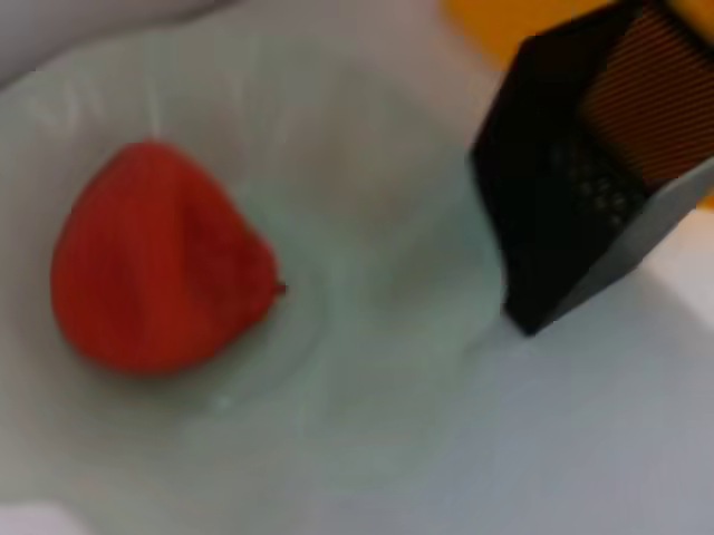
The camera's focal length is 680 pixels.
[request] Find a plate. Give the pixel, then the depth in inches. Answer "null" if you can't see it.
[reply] (391,280), 11.5 inches
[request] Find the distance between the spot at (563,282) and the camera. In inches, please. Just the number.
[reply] 10.7
